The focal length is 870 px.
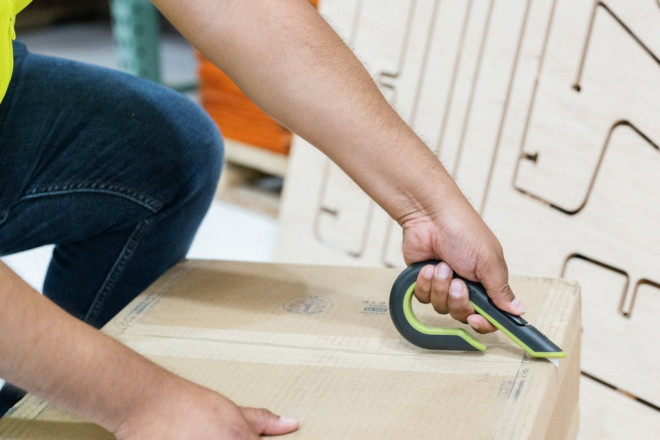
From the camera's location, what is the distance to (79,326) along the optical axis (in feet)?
2.00

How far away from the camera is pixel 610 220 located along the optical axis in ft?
3.84

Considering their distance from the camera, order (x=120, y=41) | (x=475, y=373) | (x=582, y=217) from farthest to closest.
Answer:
(x=120, y=41), (x=582, y=217), (x=475, y=373)

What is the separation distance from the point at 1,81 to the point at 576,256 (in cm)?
77

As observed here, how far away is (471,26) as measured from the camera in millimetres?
1357

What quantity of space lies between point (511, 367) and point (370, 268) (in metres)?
0.25

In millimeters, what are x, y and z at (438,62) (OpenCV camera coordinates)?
(175, -251, 1402)

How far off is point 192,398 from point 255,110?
4.26 feet

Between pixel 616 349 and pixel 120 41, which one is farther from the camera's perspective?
pixel 120 41

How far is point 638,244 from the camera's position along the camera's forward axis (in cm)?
114

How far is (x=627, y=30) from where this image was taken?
1154 millimetres

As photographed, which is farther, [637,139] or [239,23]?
[637,139]

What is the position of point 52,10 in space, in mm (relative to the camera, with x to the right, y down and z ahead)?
(-1181, -892, 3850)

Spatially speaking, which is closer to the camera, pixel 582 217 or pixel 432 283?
pixel 432 283

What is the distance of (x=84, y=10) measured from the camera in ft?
13.0

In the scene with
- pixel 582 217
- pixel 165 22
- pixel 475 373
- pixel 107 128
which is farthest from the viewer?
pixel 165 22

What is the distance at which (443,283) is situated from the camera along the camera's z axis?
767mm

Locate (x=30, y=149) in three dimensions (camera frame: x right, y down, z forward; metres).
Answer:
(-0.32, -0.08, 0.97)

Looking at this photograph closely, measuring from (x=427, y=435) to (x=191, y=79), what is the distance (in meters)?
2.34

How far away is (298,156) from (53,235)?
0.68m

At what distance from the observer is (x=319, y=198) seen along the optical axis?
1576 mm

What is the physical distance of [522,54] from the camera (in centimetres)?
128

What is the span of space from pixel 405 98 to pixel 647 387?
605mm
